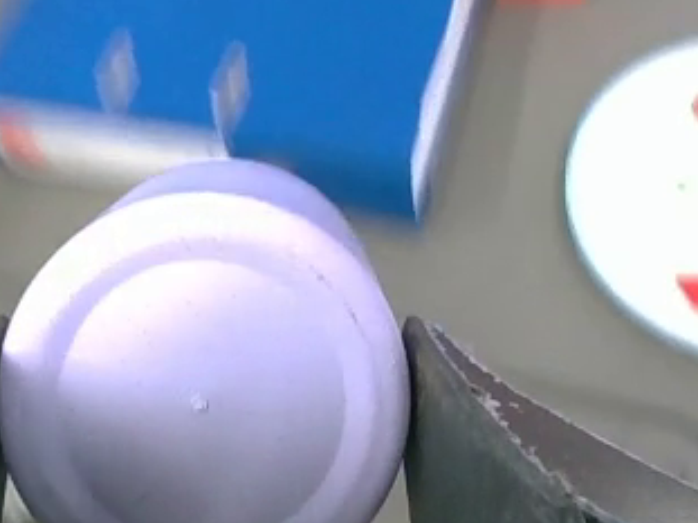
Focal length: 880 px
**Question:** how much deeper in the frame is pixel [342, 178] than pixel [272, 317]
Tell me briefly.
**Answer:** Pixel [342, 178] sits 387 millimeters further back.

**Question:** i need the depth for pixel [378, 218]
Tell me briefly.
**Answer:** Roughly 547 millimeters.

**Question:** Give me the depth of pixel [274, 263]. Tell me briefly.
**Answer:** It's about 123 millimeters away.

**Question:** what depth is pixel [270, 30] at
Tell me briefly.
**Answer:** About 573 millimeters from the camera.

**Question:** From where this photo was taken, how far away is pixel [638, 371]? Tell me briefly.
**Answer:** The camera is 499 millimeters from pixel [638, 371].

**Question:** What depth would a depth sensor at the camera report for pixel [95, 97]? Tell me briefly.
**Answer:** 564 millimeters.

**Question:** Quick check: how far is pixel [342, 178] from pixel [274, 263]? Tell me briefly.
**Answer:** ~390 millimeters

